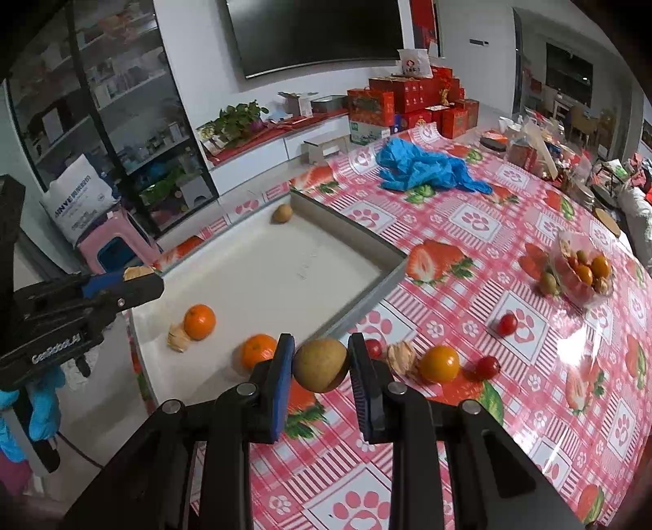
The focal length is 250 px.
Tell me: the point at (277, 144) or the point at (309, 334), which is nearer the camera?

The point at (309, 334).

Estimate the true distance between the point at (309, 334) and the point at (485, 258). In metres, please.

About 0.240m.

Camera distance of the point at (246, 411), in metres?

About 0.072m.

